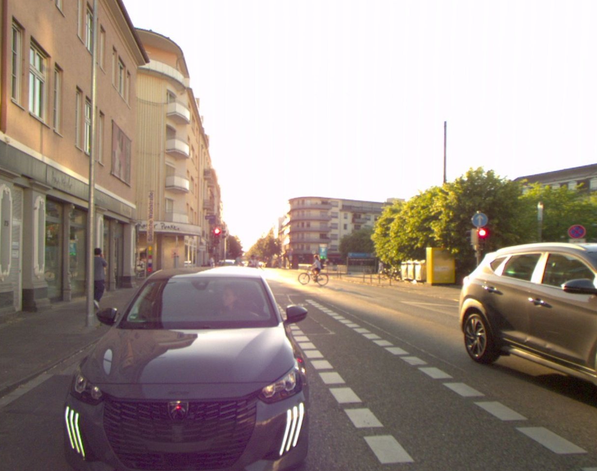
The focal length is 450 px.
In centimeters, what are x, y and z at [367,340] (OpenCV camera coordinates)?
(132, 209, 892)

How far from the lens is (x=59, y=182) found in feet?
38.5

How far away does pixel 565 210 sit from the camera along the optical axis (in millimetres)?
75348

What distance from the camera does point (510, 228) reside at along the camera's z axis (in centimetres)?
2706

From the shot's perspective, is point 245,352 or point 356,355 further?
point 356,355

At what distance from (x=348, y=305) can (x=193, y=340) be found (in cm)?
1221

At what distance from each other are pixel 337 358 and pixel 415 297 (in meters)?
14.3

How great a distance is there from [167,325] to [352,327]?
6494 millimetres

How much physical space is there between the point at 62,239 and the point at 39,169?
296cm

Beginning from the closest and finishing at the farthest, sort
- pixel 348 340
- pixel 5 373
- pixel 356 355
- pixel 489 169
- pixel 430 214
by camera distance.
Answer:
pixel 5 373
pixel 356 355
pixel 348 340
pixel 489 169
pixel 430 214

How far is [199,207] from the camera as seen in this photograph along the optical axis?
2074 inches

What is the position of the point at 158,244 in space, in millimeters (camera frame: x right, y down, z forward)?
(-12027, 779, 36850)

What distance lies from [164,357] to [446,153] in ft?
101

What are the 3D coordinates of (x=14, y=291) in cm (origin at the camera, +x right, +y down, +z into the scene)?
(-669, 130, 972)

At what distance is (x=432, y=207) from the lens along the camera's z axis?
104 ft

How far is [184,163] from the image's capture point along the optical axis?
130ft

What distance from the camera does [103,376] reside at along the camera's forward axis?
2.90 metres

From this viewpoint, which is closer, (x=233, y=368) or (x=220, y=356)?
(x=233, y=368)

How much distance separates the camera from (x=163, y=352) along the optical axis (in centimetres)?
338

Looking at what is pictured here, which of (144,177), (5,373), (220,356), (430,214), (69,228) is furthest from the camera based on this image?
(144,177)

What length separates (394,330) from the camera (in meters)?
10.1

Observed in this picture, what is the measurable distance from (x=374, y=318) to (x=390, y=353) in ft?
15.0

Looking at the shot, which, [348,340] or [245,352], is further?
[348,340]
